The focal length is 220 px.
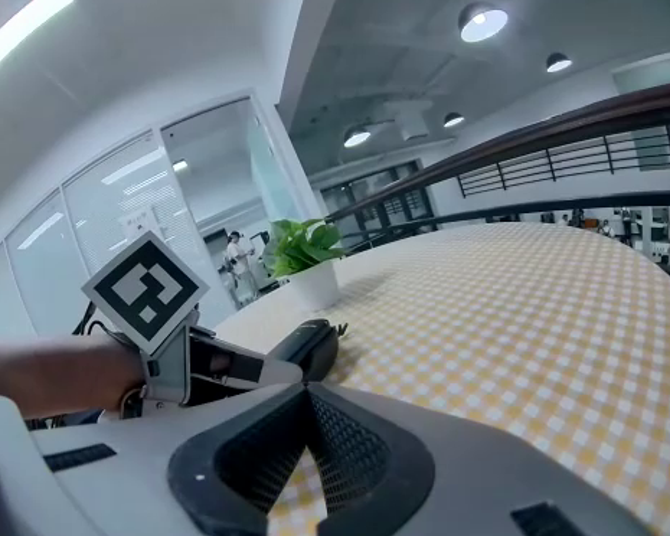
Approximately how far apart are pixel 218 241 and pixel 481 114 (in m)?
6.865

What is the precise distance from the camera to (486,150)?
1.971ft

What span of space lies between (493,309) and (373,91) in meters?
5.164

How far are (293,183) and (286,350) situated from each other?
1796mm

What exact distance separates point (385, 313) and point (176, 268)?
29.4cm

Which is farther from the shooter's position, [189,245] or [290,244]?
[189,245]

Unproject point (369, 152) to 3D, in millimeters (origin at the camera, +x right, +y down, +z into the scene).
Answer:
(891, -2849, 5042)

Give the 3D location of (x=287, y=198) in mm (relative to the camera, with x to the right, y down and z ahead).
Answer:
(-435, -658, 1951)

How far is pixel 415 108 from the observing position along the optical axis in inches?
152.19

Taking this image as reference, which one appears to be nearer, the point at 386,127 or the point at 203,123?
the point at 203,123

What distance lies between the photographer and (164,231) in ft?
4.840

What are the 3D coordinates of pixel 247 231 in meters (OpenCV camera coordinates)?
(-1.741, -0.749, 4.092)

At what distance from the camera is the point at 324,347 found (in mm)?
237

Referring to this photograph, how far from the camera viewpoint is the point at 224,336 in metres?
0.534

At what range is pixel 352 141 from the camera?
12.322 ft

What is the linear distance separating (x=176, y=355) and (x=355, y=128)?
4.293 m

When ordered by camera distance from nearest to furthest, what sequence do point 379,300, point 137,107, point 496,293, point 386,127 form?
point 496,293, point 379,300, point 137,107, point 386,127

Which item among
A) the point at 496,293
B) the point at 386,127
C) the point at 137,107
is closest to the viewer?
the point at 496,293

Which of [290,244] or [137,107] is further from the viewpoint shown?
[137,107]

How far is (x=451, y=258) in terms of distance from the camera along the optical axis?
17.48 inches

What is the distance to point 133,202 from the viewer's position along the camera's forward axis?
1.344 meters

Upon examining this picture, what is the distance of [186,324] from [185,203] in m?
1.889

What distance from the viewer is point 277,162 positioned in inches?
68.97
